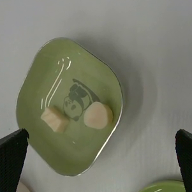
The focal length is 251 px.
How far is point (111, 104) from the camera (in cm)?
29.0
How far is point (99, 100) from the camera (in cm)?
30.2
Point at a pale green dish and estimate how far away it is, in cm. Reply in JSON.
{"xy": [48, 72], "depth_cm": 32.7}
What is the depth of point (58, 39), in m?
0.295
